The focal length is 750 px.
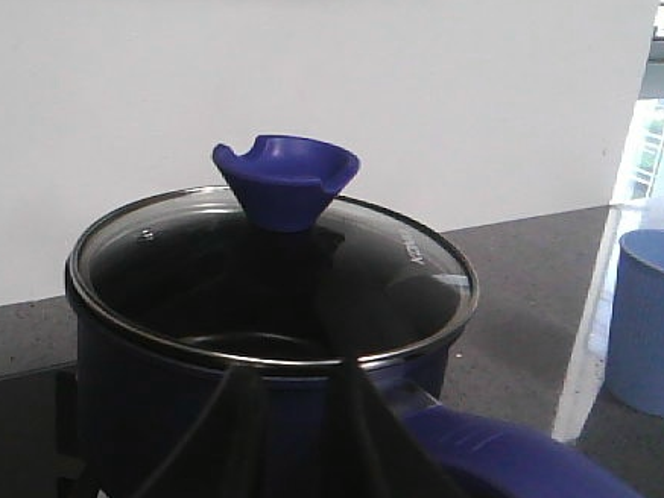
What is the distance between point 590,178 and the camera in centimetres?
85.8

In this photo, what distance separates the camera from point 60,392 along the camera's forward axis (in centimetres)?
44.5

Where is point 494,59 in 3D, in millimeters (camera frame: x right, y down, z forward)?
(153, -178, 705)

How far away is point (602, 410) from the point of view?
0.508 m

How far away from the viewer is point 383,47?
24.80 inches

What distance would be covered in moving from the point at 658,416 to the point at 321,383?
34.3 centimetres

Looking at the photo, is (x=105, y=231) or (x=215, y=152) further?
(x=105, y=231)

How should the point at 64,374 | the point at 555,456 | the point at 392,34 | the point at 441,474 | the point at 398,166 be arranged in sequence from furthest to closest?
the point at 398,166 > the point at 392,34 > the point at 64,374 > the point at 555,456 > the point at 441,474

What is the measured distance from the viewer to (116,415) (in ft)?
0.905

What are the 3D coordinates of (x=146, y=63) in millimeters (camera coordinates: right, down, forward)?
(-132, -132, 521)

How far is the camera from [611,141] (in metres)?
0.852

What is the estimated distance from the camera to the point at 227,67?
55.7 centimetres

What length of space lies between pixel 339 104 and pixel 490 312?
21.1cm

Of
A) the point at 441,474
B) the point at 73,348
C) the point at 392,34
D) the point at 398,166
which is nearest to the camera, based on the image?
the point at 441,474

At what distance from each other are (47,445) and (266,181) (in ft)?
0.774

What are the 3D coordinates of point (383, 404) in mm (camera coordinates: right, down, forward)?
(6, 18, 88)

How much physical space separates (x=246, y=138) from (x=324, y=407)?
0.366m

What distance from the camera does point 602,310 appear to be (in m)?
0.644

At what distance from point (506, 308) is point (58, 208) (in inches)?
14.19

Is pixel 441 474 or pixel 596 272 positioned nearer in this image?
pixel 441 474

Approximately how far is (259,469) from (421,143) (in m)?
0.630

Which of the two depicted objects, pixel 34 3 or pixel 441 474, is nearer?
pixel 441 474

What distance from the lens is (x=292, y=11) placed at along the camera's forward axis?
0.570 metres
